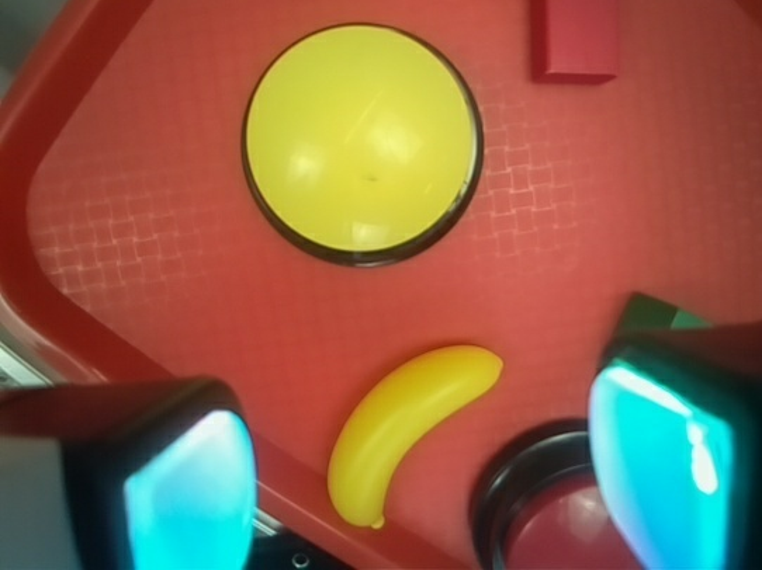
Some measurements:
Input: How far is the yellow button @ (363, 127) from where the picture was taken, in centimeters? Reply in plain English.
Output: In camera coordinates, the yellow button @ (363, 127) has a depth of 13.9cm.
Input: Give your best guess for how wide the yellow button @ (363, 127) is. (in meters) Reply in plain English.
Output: Edge to edge, the yellow button @ (363, 127) spans 0.073m.
